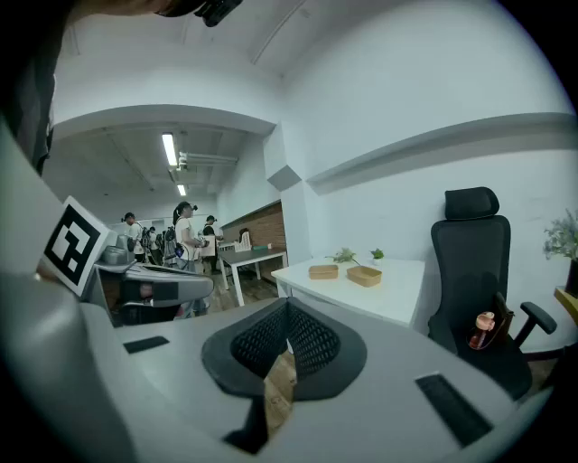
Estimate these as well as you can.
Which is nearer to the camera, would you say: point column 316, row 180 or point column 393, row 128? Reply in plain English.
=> It looks like point column 393, row 128 is nearer.
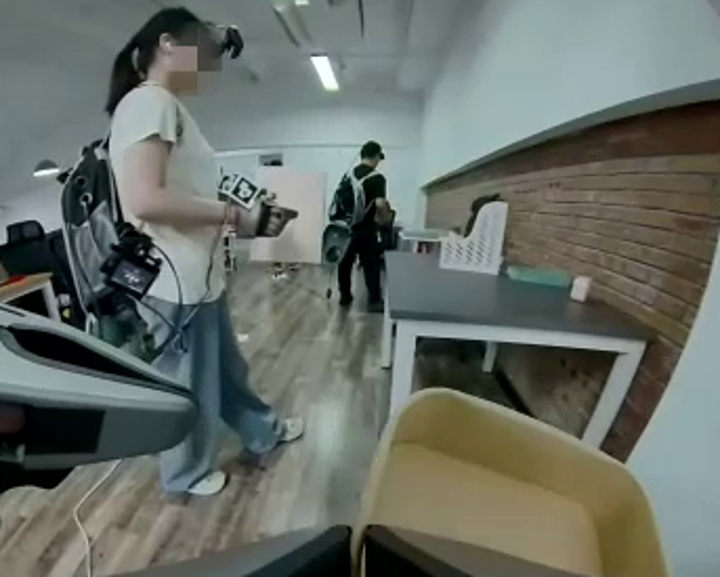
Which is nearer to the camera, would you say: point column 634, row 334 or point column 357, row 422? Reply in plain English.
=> It looks like point column 634, row 334 is nearer.
